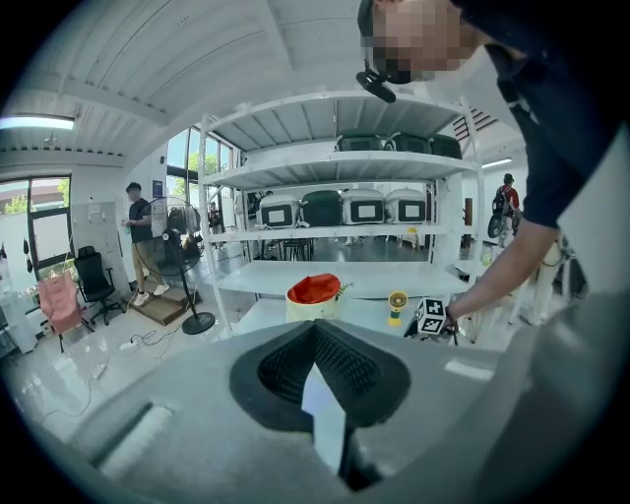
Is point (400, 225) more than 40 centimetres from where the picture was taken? yes
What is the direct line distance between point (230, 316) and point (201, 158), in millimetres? Approximately 1730 millimetres.
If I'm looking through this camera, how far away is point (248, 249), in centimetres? I'd estimate 156.4 centimetres.
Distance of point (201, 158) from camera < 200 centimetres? yes
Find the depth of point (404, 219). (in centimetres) Its depth is about 90.6 centimetres.
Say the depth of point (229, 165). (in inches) About 210.3 inches from the camera.
